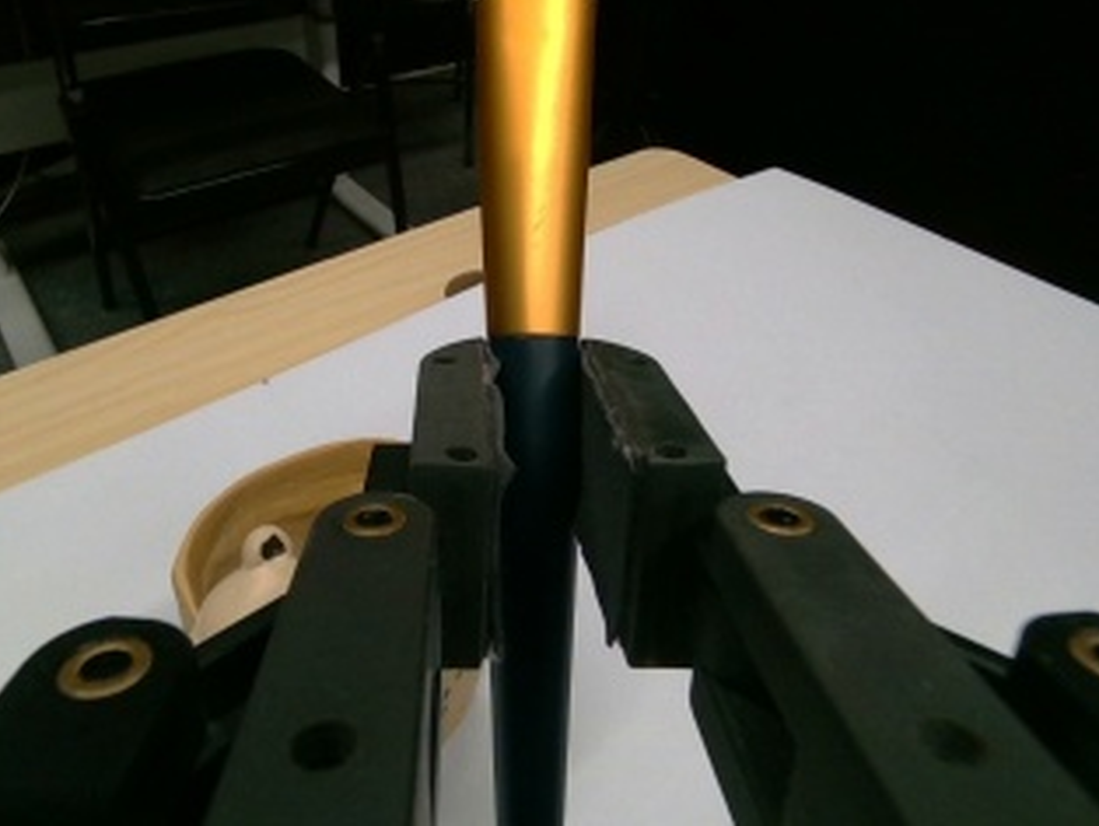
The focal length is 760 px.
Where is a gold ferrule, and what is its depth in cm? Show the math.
Location: (537, 117)
Edge pixels: (481, 161), (586, 161)
Size in pixels = 586 − 481 = 105 px
Actual size ≈ 1.2 cm
Distance from the camera = focal length × actual size / size in pixels = 760 × 1.2 / 105 = 8.7 cm
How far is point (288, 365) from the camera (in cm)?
38.3
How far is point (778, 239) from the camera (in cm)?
45.7
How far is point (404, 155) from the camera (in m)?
1.920
